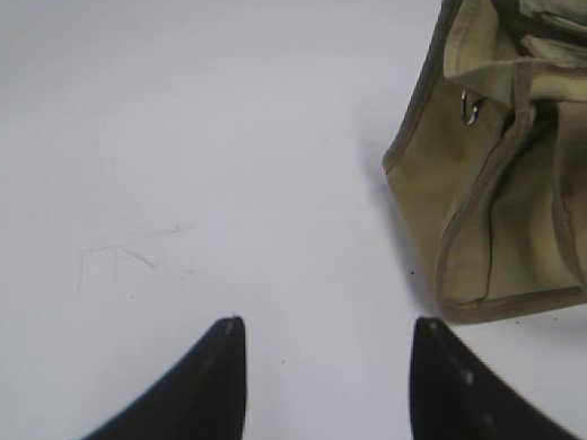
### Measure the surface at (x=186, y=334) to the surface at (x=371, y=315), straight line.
approximately 5.1 in

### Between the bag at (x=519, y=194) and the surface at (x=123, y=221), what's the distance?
approximately 11.9 in

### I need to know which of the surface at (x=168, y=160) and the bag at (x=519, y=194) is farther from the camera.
the surface at (x=168, y=160)

